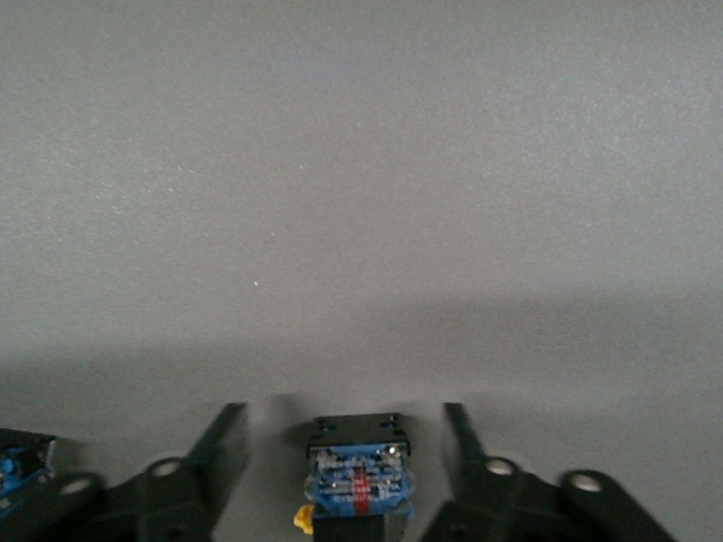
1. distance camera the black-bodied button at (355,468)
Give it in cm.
15
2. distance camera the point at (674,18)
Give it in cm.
17
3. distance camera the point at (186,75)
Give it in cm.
17
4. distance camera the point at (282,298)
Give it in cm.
17
